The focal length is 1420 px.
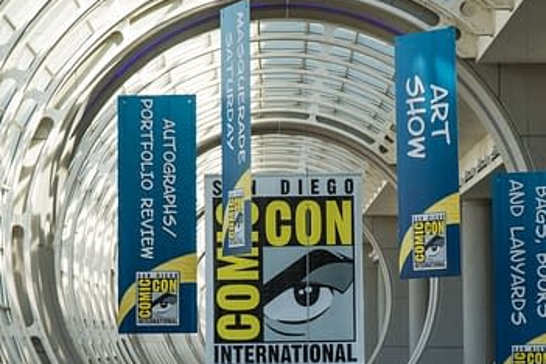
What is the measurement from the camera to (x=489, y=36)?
20.7 metres

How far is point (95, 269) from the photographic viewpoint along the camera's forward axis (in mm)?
38636

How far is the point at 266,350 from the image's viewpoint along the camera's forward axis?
18.4m

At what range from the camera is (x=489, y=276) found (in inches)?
1233

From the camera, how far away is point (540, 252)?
17352 millimetres

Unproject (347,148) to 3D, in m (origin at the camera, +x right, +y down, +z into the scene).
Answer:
(1.88, -0.84, 35.71)

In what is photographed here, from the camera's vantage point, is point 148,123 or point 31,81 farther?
point 31,81

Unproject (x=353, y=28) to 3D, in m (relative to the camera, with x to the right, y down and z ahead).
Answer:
(1.31, -2.47, 22.93)

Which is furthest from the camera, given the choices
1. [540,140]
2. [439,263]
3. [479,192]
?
[479,192]

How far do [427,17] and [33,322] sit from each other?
25.9 ft

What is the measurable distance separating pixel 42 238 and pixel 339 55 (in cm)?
831

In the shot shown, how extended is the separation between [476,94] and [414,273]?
7808 mm

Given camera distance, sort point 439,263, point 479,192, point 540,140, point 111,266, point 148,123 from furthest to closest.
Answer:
point 111,266, point 479,192, point 540,140, point 148,123, point 439,263

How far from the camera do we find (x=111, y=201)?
125 feet

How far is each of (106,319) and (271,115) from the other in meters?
8.01

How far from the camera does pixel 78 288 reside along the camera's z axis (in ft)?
117

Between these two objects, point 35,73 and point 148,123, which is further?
point 35,73

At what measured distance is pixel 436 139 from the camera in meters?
13.6

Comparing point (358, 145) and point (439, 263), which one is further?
point (358, 145)

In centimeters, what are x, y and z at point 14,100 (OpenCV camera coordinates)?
(-387, -122, 2150)

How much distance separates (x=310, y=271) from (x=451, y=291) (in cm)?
1329

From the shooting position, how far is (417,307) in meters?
41.7

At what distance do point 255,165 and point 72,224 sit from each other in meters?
14.3
